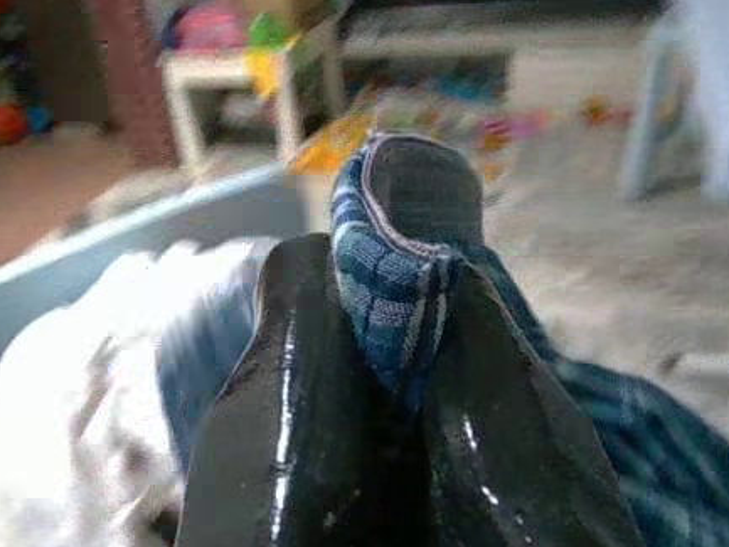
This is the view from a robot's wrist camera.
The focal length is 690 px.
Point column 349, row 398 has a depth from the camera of 2.4 in.
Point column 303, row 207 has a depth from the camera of 26.9 in.
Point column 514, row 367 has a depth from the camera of 2.5 in.
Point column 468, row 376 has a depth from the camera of 2.5 in.
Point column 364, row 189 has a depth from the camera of 3.0 in.
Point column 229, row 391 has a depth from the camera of 2.7 in.
